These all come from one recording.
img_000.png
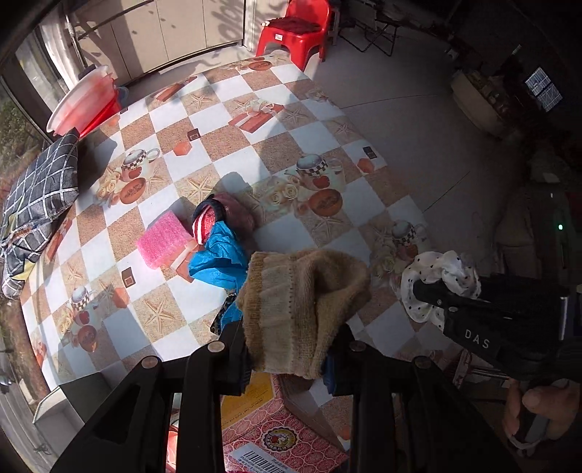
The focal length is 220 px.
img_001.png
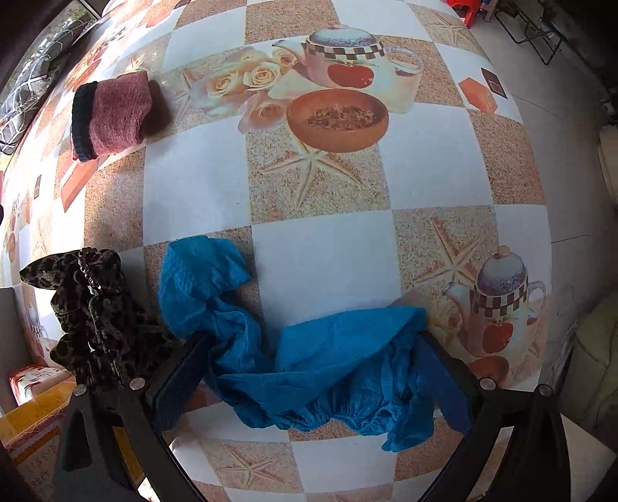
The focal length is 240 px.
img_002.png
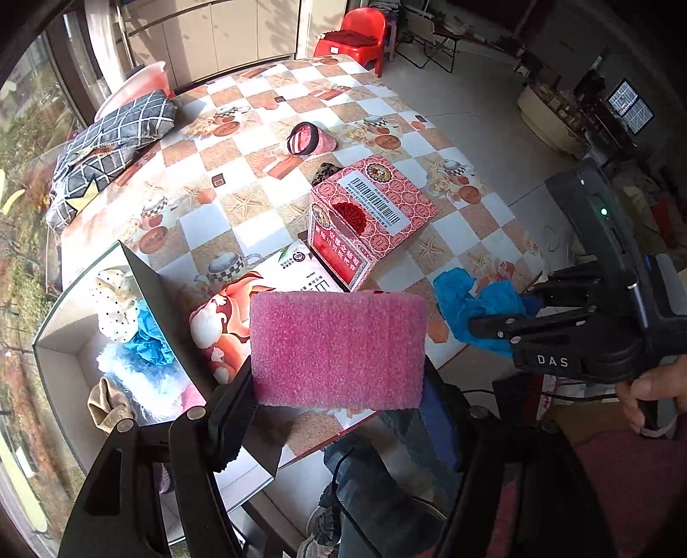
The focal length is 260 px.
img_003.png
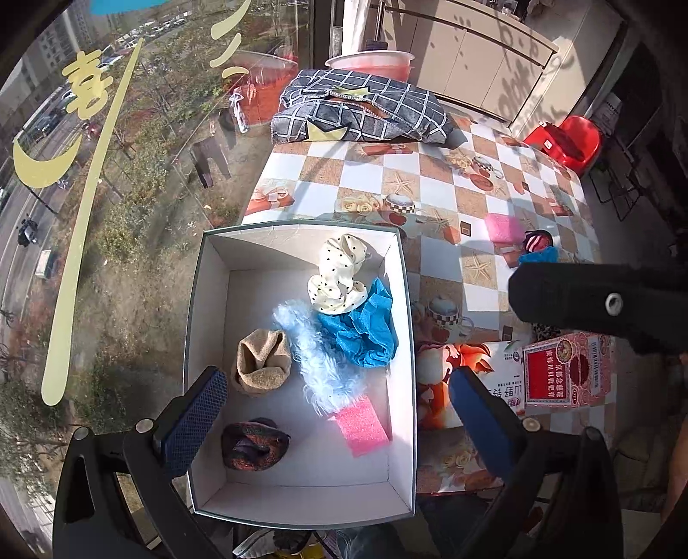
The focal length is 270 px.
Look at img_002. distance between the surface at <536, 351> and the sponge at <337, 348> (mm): 111
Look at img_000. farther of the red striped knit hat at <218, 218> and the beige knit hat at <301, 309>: red striped knit hat
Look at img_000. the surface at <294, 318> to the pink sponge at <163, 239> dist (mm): 233
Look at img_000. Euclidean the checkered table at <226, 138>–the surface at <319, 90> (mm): 224
